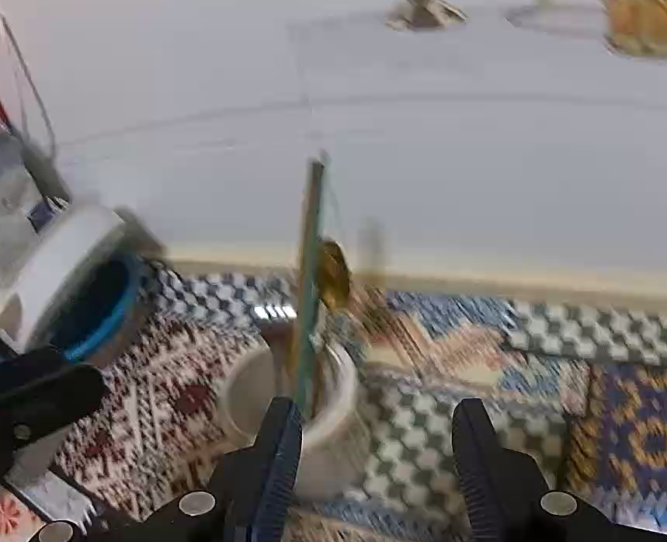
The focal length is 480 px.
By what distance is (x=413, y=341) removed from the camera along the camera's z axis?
40.1 centimetres

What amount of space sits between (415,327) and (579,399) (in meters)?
0.15

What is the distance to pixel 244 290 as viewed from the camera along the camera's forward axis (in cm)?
48.7

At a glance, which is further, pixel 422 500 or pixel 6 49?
pixel 6 49

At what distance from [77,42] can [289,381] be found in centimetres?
36.8

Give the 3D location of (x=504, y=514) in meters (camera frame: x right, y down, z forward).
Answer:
(0.028, 0.041, 0.069)

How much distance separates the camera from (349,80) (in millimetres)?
323

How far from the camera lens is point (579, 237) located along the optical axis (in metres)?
0.34

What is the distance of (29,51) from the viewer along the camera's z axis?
15.62 inches

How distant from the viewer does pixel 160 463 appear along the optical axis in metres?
0.37

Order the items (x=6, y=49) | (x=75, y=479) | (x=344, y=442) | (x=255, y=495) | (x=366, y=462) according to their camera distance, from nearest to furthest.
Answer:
(x=255, y=495), (x=344, y=442), (x=366, y=462), (x=75, y=479), (x=6, y=49)

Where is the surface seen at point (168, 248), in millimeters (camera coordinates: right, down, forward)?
(-192, -27, 534)

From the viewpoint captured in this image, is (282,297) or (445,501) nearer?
(445,501)

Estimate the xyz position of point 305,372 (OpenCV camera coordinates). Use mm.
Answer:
(-19, 66, 310)

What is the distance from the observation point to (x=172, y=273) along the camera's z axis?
0.51 m

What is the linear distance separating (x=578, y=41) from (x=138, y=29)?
1.105 ft

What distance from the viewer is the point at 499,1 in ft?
0.81

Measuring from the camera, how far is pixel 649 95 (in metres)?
0.24

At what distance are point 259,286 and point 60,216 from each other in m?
0.21

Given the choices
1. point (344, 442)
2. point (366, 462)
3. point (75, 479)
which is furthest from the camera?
point (75, 479)

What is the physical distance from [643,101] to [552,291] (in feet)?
0.58

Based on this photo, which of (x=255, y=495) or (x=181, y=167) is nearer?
(x=255, y=495)

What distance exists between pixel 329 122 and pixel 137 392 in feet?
1.01
